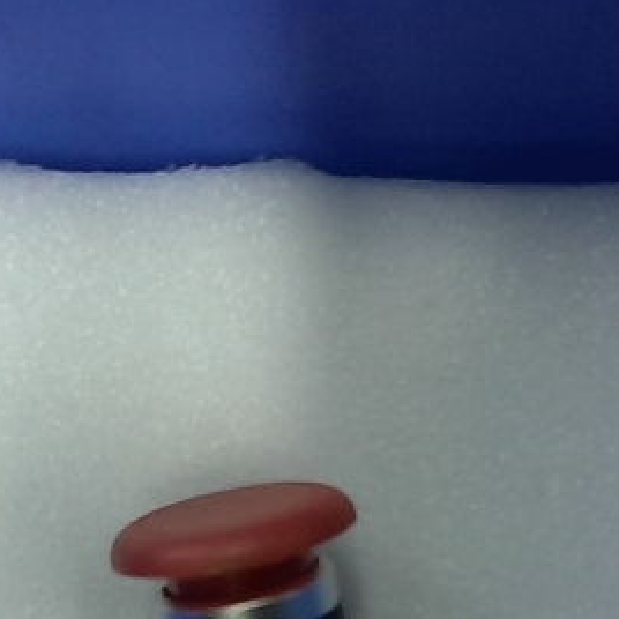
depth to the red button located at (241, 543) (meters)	0.15
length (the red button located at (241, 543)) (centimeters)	4
